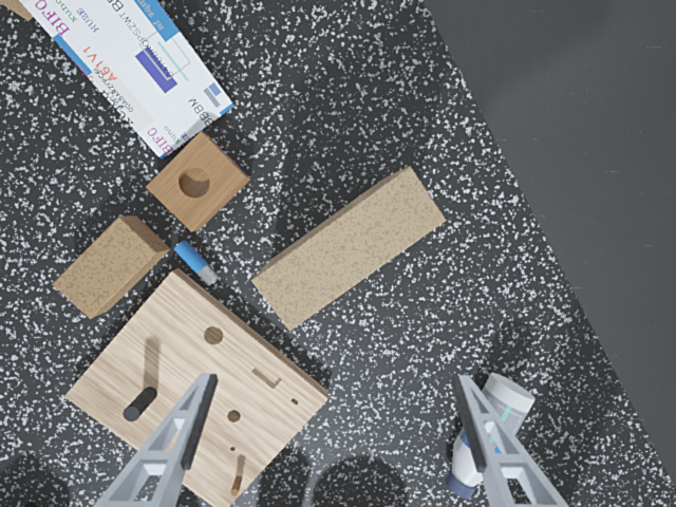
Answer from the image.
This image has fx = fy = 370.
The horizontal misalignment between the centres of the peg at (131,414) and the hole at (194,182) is 9 in.
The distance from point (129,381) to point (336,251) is 11 in.
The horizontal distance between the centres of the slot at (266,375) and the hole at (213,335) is 3 in.
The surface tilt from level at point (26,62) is 0 degrees.
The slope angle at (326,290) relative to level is 0 degrees.
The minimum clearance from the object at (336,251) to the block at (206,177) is 3 in.
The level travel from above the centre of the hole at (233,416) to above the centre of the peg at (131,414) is 3 in.
